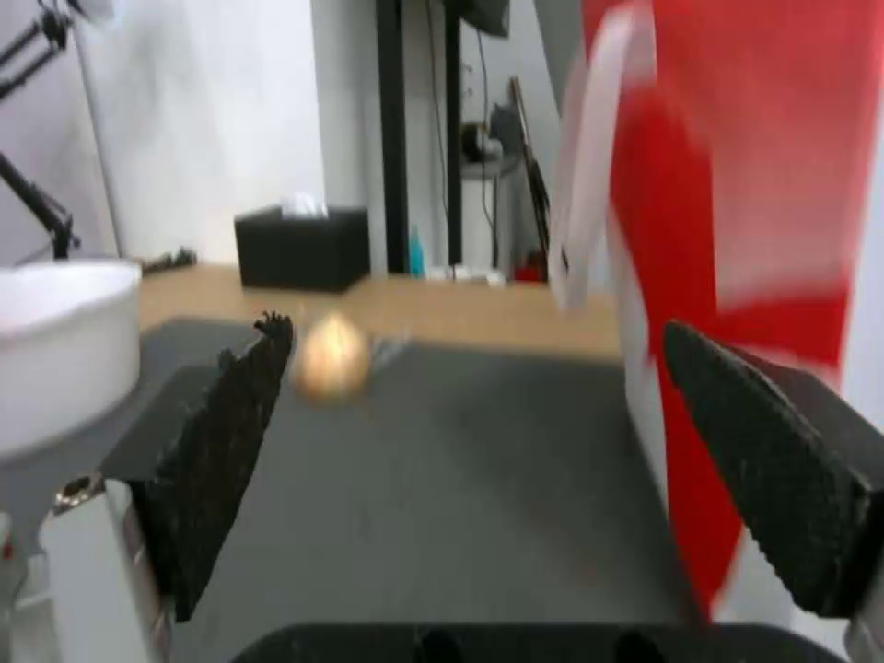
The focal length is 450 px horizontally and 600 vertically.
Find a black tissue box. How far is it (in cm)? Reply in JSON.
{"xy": [286, 251], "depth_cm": 75.5}
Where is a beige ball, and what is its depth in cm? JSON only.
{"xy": [332, 365], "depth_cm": 45.4}
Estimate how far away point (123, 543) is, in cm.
6.5
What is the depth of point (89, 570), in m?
0.061
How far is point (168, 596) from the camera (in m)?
0.076
